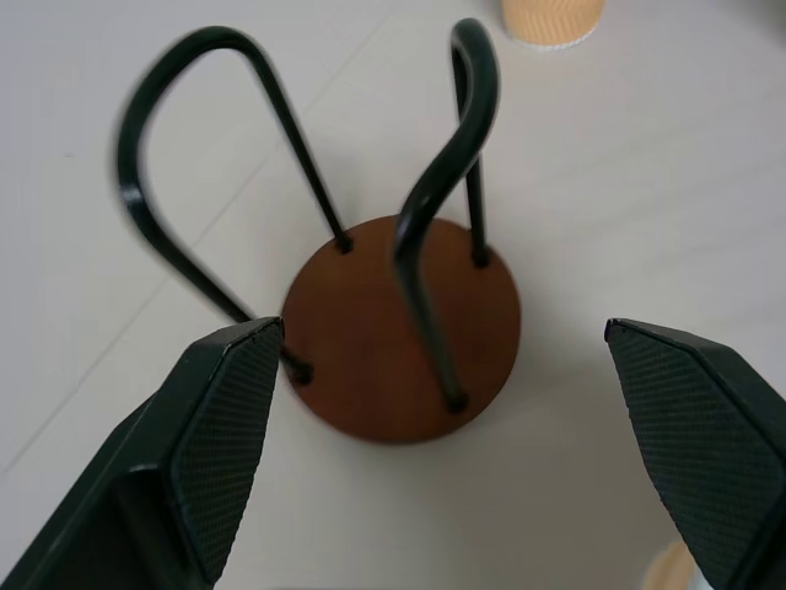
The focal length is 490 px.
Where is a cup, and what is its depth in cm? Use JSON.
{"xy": [553, 19], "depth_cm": 25.9}
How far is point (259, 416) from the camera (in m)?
0.09
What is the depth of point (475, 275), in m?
0.22
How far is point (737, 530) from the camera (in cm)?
6.5
